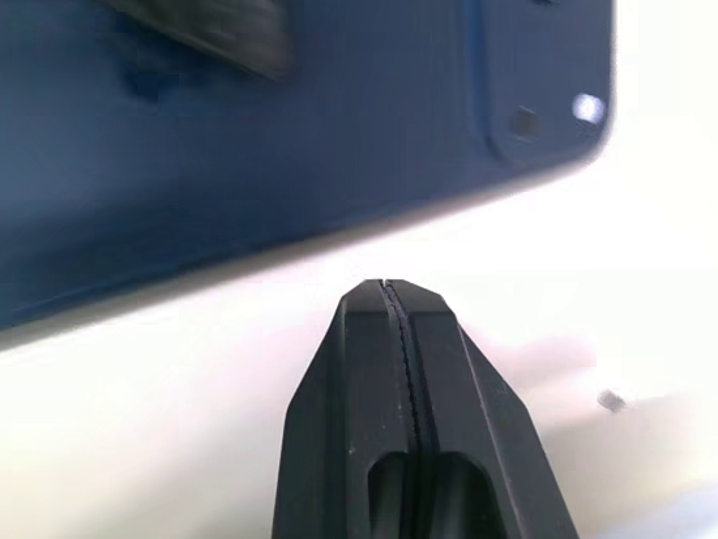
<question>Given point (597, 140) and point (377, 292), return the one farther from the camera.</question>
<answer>Point (597, 140)</answer>
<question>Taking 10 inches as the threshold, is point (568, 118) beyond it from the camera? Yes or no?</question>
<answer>No</answer>
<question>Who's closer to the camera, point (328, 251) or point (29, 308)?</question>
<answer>Point (29, 308)</answer>
